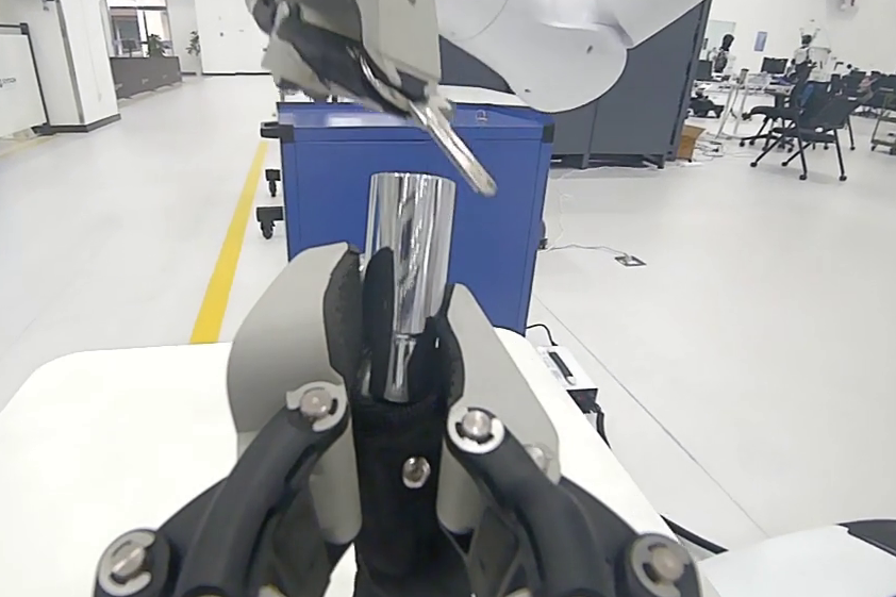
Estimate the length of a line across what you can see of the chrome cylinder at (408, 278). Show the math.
Physical size ≈ 4.8 cm
Edge pixels: (403, 390), (413, 172)
Size in the image = sqrt((413 - 403)^2 + (390 - 172)^2) = 218 px
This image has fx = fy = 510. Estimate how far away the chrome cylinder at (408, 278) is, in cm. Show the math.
Depth = focal length * physical size / size in the image = 510 * 4.8 / 218 = 11.2 cm
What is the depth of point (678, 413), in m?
1.55
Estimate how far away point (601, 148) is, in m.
4.39
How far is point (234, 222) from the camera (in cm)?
296.4
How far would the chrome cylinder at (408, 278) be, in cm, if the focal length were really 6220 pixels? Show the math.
Depth = focal length * physical size / size in the image = 6220 * 4.8 / 218 = 137.0 cm
